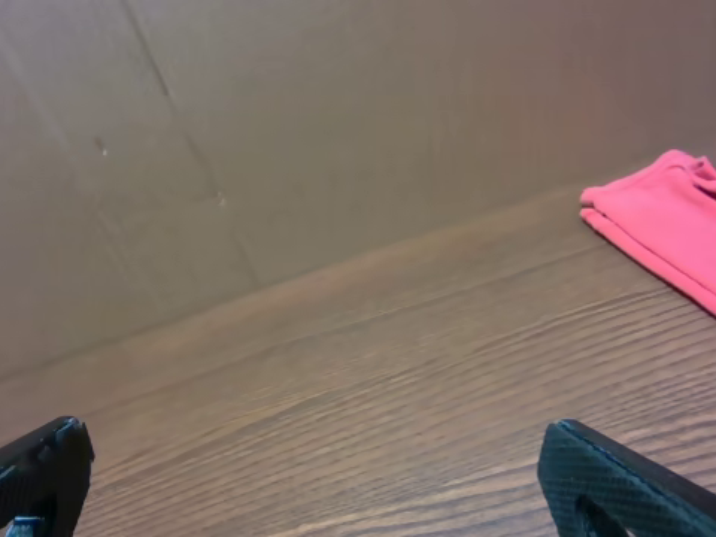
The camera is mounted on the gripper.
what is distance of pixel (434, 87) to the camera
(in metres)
0.566m
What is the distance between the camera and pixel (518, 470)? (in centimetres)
29.4cm
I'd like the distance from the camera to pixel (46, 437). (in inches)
3.0in
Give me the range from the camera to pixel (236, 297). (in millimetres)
645mm
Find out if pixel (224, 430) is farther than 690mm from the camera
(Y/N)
N
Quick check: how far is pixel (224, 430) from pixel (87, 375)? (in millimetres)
290mm
